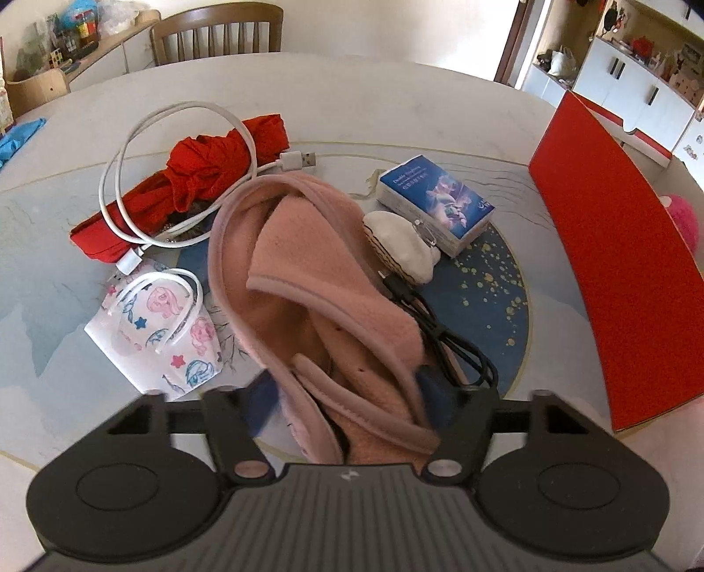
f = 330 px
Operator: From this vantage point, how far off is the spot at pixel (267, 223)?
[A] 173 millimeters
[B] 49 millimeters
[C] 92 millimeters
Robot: [A] 173 millimeters
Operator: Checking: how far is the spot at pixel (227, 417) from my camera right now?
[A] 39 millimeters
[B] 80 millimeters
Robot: [B] 80 millimeters
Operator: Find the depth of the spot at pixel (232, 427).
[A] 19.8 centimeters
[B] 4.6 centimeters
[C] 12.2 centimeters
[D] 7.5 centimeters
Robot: [D] 7.5 centimeters
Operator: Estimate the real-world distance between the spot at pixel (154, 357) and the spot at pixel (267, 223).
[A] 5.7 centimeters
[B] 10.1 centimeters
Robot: [B] 10.1 centimeters
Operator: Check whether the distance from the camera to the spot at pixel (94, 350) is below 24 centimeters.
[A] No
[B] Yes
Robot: [B] Yes
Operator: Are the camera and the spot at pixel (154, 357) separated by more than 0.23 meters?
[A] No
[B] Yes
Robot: [A] No
